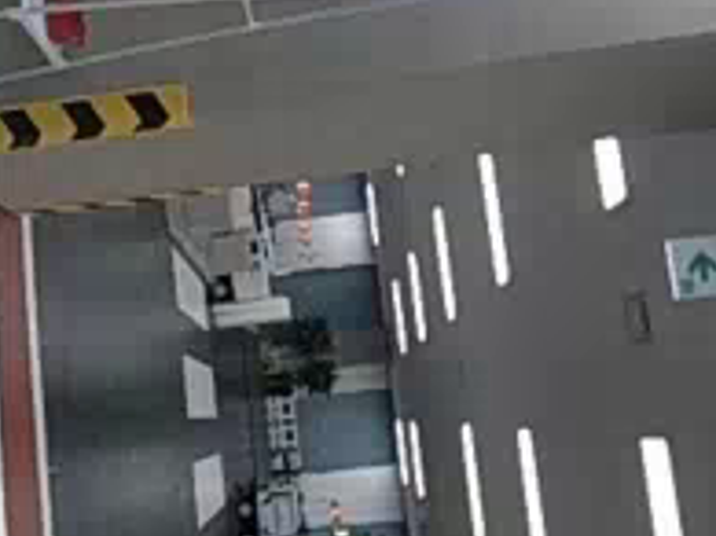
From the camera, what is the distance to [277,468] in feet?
29.952

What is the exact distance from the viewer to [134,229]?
17.271 feet

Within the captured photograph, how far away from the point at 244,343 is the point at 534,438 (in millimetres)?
4048

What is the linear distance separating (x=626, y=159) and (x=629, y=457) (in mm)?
1551

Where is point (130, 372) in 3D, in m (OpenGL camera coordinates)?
(-1.380, -0.630, -4.652)

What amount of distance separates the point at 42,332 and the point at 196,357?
423.1cm

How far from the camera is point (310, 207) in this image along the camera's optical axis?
8803mm

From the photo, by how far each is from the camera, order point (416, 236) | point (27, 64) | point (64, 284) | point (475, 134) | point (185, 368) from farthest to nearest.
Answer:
point (416, 236)
point (185, 368)
point (64, 284)
point (475, 134)
point (27, 64)

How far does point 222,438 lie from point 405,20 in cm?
662.1

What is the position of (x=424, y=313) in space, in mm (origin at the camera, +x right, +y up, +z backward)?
(632, -479, -8374)

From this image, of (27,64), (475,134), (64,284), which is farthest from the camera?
(64,284)

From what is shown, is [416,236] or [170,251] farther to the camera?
[416,236]

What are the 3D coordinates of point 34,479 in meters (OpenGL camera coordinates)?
(-1.233, -0.806, -2.847)

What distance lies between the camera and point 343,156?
2793 millimetres

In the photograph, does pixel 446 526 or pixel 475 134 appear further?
pixel 446 526

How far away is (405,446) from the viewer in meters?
9.177

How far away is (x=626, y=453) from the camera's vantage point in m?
4.464

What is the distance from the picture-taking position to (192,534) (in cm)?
589.4

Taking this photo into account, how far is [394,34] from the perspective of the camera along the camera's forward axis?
227.0cm

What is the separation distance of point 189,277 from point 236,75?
17.743 feet

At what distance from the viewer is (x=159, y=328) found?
5.724 metres

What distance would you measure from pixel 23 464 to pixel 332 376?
6.640 metres

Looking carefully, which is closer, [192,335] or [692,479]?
[692,479]
